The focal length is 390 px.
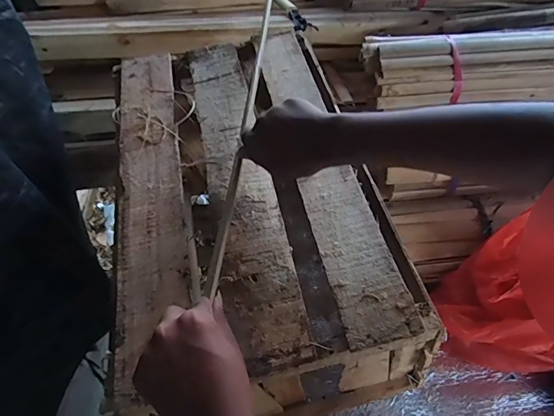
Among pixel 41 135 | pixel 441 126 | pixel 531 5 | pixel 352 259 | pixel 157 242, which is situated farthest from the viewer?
pixel 531 5

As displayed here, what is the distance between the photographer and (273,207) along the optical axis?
0.499 m

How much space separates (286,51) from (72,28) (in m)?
0.559

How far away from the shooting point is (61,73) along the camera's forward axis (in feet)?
3.592

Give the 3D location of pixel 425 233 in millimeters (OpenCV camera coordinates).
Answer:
(291, 51, 734)

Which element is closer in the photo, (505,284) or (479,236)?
(505,284)

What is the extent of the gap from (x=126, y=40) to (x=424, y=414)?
99.4cm

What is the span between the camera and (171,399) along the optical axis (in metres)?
0.294

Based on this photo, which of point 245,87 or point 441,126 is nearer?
point 441,126

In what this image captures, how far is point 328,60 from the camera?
99.8 cm

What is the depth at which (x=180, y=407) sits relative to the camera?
290mm

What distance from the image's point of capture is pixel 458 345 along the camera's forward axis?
66.9 cm

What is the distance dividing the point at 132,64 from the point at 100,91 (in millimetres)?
305

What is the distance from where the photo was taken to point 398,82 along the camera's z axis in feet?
2.300

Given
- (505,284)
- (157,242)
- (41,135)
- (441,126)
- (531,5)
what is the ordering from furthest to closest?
(531,5) > (41,135) > (505,284) > (157,242) > (441,126)

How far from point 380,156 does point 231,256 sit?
0.655 ft

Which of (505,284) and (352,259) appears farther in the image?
(505,284)

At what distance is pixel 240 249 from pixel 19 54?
1.567 ft

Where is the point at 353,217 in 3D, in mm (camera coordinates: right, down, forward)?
(95, 13, 471)

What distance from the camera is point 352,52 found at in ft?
3.228

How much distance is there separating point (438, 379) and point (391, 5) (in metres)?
0.837

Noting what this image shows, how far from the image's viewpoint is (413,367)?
0.570m

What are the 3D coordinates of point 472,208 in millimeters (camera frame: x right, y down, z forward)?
(388, 3, 743)
